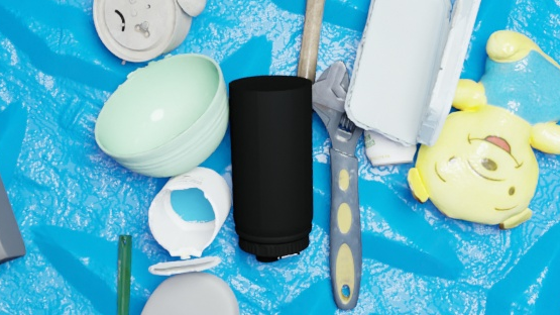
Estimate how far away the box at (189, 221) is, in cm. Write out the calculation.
Opposite edges: (197, 167), (197, 271)
Physical span across the view ≈ 10.8 cm
Apparent span = 271 - 167 = 104 px
Focal length ≈ 930 px
Depth = focal length · physical span / apparent span = 930 · 10.8 / 104 = 96.6 cm
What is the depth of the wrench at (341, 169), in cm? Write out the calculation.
Opposite edges: (332, 63), (356, 304)
Physical span across the view ≈ 26.0 cm
Apparent span = √((356 - 332)² + (304 - 63)²) = 242 px
Depth = focal length · physical span / apparent span = 930 · 26.0 / 242 = 99.9 cm
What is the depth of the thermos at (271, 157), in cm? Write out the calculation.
Opposite edges: (271, 75), (270, 262)
Physical span across the view ≈ 19.7 cm
Apparent span = √((271 - 270)² + (262 - 75)²) = 187 px
Depth = focal length · physical span / apparent span = 930 · 19.7 / 187 = 98.0 cm
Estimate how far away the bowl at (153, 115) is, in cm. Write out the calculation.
Opposite edges: (96, 119), (228, 118)
Physical span across the view ≈ 14.1 cm
Apparent span = √((228 - 96)² + (119 - 118)²) = 132 px
Depth = focal length · physical span / apparent span = 930 · 14.1 / 132 = 99.3 cm
